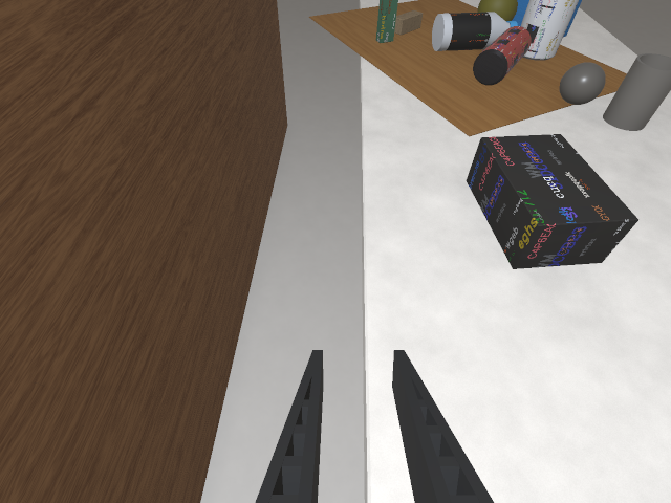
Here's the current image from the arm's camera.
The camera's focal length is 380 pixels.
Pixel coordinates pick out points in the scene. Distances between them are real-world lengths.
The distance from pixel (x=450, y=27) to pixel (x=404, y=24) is 5 inches.
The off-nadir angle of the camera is 41°.
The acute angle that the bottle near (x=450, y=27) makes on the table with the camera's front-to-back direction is 81°.
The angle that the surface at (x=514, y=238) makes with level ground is 90°.
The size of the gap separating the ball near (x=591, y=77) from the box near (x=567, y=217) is 7 inches.
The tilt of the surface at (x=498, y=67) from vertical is 0°.
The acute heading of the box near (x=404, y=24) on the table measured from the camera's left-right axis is 43°.
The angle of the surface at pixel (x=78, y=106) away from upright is 0°.
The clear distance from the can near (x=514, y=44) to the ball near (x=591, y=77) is 3 inches.
